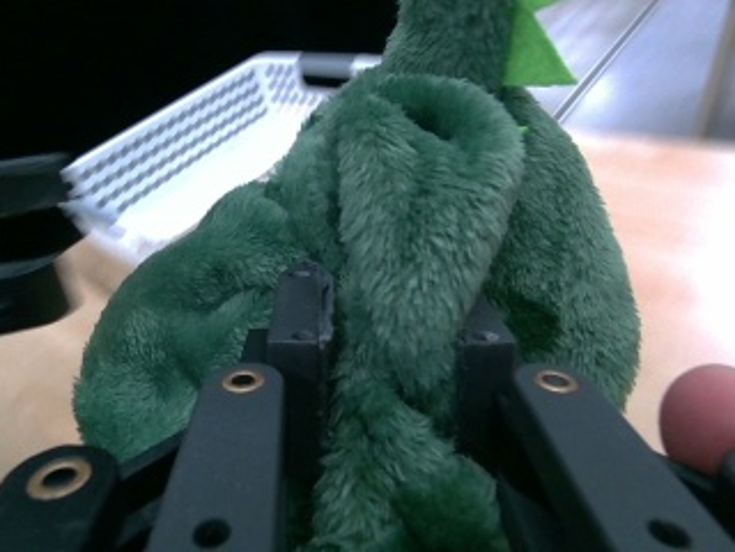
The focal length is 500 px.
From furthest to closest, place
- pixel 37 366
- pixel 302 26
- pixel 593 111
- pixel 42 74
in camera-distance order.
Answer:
pixel 593 111, pixel 302 26, pixel 42 74, pixel 37 366

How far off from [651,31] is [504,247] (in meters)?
2.689

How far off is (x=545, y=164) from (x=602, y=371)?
4.2 cm

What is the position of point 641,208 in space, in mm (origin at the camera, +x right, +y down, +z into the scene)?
(204, -51, 388)

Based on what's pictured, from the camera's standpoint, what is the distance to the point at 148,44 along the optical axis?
0.616 m

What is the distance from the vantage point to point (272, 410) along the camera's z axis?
6.4 centimetres

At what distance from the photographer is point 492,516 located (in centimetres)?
7.5

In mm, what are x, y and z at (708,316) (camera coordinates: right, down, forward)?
(199, 23, 306)

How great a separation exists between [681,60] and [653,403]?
2.217 m

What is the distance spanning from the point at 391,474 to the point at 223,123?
1.736ft

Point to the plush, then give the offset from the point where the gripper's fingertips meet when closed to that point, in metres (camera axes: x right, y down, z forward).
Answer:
(396,286), offset (0.004, -0.005, -0.030)

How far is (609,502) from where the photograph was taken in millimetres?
53

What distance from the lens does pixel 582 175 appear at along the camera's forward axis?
10.7 centimetres

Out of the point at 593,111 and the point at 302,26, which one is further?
the point at 593,111

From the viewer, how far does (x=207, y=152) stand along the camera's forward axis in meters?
0.530

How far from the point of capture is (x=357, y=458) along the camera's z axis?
79 mm

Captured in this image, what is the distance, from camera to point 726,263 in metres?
0.334

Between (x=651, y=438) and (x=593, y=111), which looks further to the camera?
(x=593, y=111)
